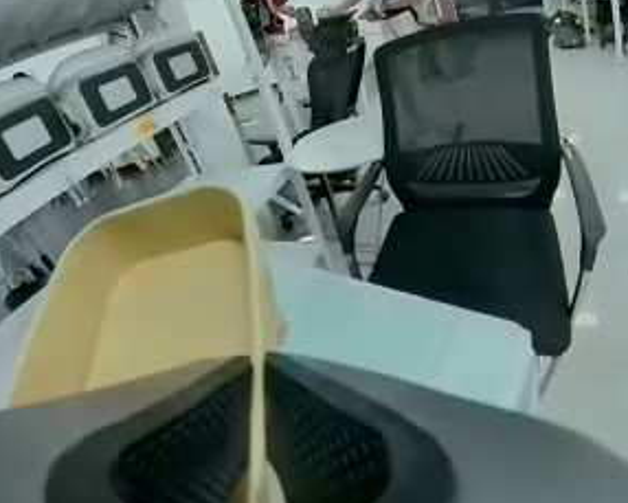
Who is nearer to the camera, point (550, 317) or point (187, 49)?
point (550, 317)
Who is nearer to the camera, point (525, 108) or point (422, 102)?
point (525, 108)
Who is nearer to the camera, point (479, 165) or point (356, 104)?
point (479, 165)
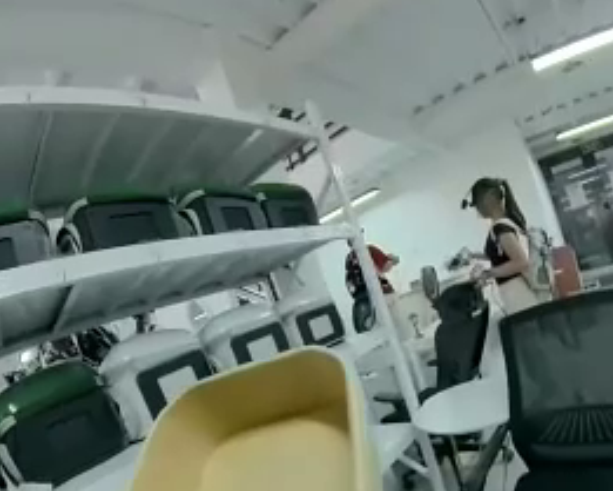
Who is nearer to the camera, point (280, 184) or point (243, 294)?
point (280, 184)
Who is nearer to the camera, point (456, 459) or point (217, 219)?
point (217, 219)
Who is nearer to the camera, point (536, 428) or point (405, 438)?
point (536, 428)
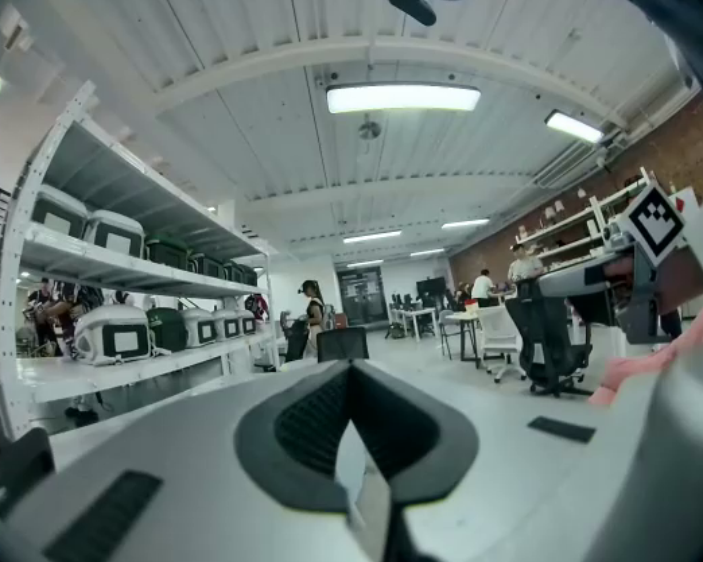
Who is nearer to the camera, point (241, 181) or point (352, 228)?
point (241, 181)
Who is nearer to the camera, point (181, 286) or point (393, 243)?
point (181, 286)
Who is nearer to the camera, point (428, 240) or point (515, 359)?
point (515, 359)
